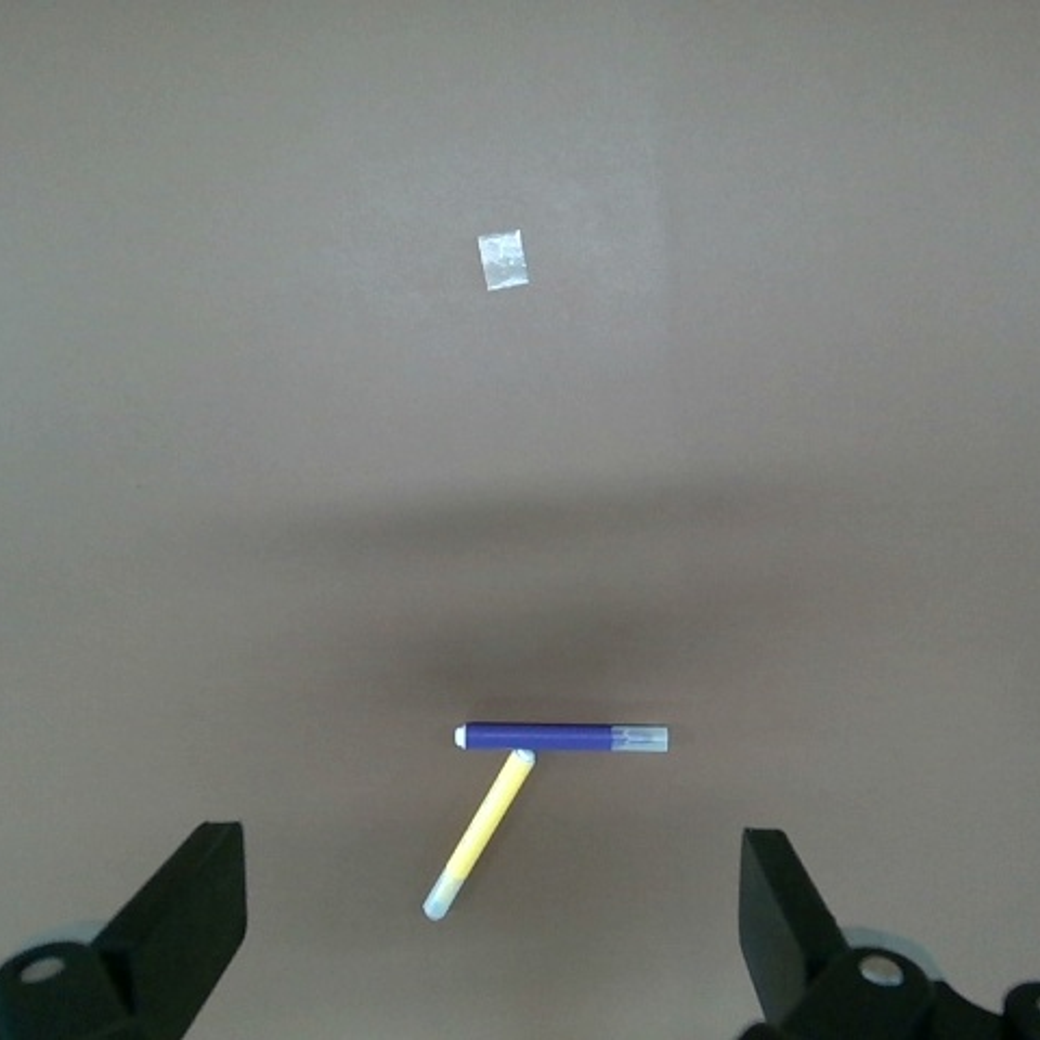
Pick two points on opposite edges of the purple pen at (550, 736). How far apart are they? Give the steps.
Actual span: about 13.2 cm
Opposite edges: (456, 735), (666, 739)
Span in pixels = sqrt((666 - 456)^2 + (739 - 735)^2) = 210 px
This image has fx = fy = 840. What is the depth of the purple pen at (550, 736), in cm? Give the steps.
Depth = focal length * actual span / span in pixels = 840 * 13.2 / 210 = 52.8 cm
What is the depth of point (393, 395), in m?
0.486
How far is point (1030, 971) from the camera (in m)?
0.578
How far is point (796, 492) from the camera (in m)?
0.502
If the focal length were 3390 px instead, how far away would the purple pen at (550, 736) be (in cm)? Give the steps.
Depth = focal length * actual span / span in pixels = 3390 * 13.2 / 210 = 213.1 cm
